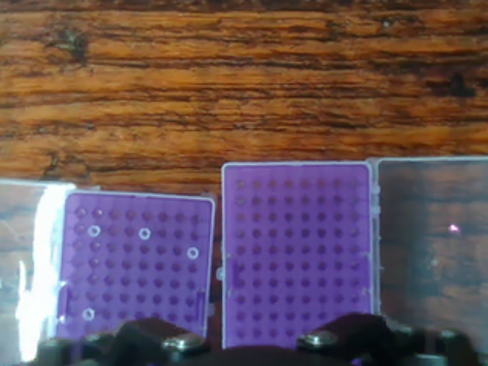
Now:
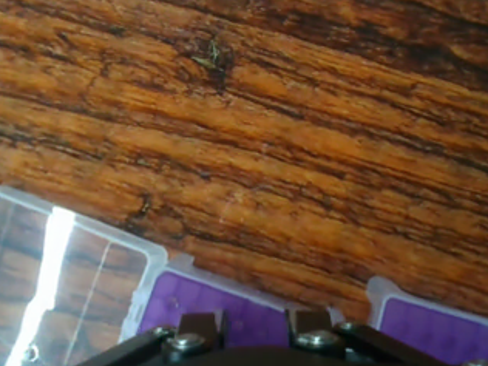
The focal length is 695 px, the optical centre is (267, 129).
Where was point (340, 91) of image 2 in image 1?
[169, 40]
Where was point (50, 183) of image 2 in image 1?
out of view
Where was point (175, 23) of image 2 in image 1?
[36, 25]
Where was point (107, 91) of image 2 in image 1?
[2, 87]
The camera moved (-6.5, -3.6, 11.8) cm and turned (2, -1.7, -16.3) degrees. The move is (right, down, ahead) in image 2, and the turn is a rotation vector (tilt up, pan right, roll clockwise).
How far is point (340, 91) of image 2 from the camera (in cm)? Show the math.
Match in image 1: (169, 40)
Lens distortion: small
Corrected for the turn = (169, 40) rotated by (-2, 1.7, 16.3) degrees = (215, 44)
Shift in x = 215 - 340 = -125 px
Pixels from centre = 215 - 267 = -52 px
Depth = (focal length × move right - pixels from centre × move ahead) / shift = (695 × (-6.5) - (-52) × 11.8) / (-125) = (-4517.5 - (-613.6)) / (-125) = -3903.9 / (-125) = 31.2 cm
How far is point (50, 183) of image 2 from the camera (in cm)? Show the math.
Match in image 1: out of view, so can't triangulate
Depth ≈ 31.2 cm
